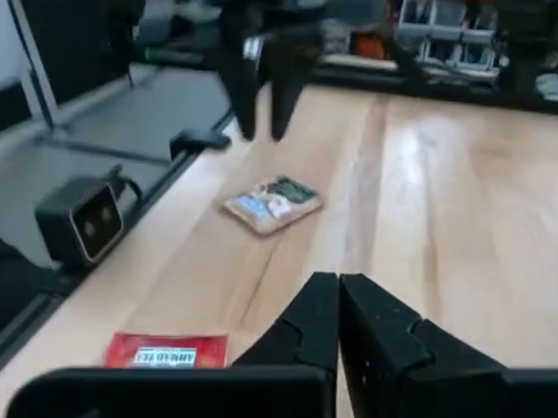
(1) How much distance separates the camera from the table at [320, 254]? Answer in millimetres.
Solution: 307 millimetres.
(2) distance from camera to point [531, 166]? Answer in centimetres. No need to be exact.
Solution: 43 centimetres.
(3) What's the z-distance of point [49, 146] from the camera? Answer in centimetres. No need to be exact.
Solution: 224 centimetres.
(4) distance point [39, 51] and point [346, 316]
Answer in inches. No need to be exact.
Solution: 107 inches.
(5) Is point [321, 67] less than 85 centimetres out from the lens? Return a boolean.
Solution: True
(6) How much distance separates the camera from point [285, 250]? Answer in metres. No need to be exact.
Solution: 0.31 metres.
